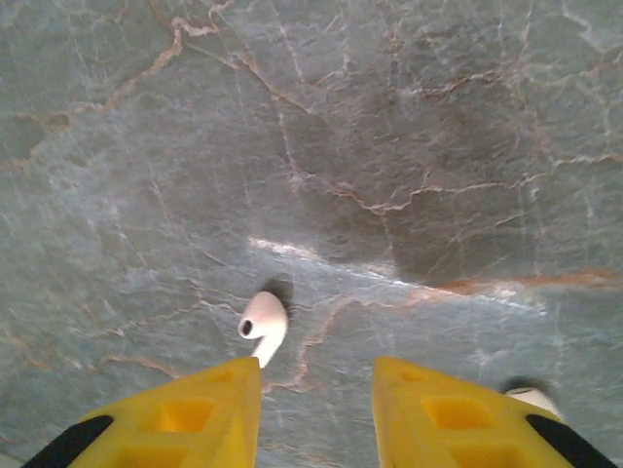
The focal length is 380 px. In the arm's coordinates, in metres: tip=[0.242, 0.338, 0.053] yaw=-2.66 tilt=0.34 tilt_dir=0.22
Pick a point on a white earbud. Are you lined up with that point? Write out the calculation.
White earbud: at (265, 317)
Spot straight below the gripper: (350, 304)
Error right in the picture ≈ -0.025 m
Error up in the picture ≈ -0.003 m
Picture right, in the arm's axes = (cos(yaw), sin(yaw)) = (cos(-2.66), sin(-2.66)) = (-0.886, -0.463)
Picture up, in the arm's axes = (-sin(yaw), cos(yaw)) = (0.463, -0.886)
Move = error right · picture right + error up · picture up = -0.025 · (-0.886, -0.463) + (-0.003) · (0.463, -0.886) = (0.021, 0.014) m
New position = tip + move = (0.242, 0.338) + (0.021, 0.014) = (0.263, 0.352) m
Distance to move = √(0.021² + 0.014²) = 0.025 m
Lined up (within 0.02 m)? 0.025 ≥ 0.02, so no
